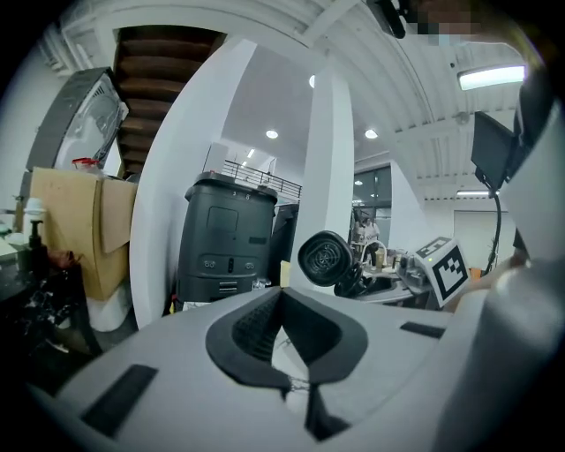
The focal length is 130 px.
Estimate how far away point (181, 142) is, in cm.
58.4
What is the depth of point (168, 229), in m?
0.72
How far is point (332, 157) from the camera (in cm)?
62.0
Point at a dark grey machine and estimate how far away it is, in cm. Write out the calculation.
Pixel: (229, 238)
Endpoints: (181, 238), (269, 248)
Size in pixels = sqrt((269 - 181)^2 + (248 - 238)^2) = 89 px
True size ≈ 51.8 cm
Depth = focal length * true size / size in pixels = 130 * 51.8 / 89 = 75.7 cm
